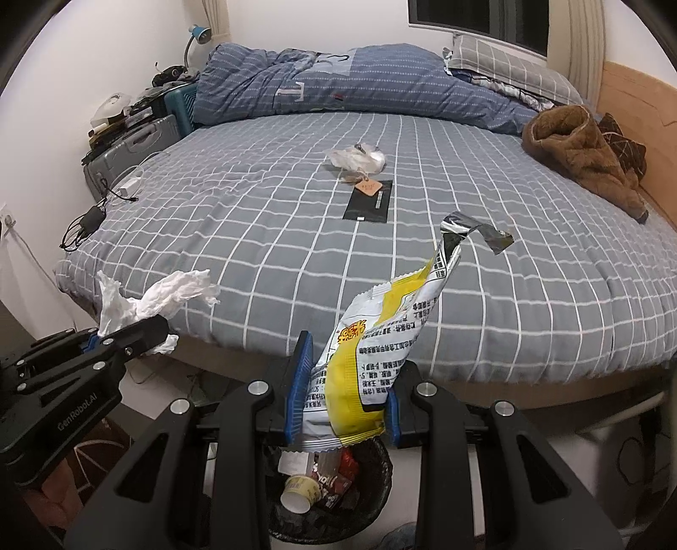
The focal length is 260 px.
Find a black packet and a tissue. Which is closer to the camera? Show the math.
Black packet: at (363, 209), depth ~ 36.5 cm
Tissue: at (172, 291), depth ~ 15.0 cm
Compare the depths: 15.0 < 36.5
Closer: tissue
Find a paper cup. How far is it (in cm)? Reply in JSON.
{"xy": [301, 489], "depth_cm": 40.1}
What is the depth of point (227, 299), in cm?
27.3
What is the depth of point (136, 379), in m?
0.689
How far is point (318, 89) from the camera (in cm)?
82.5
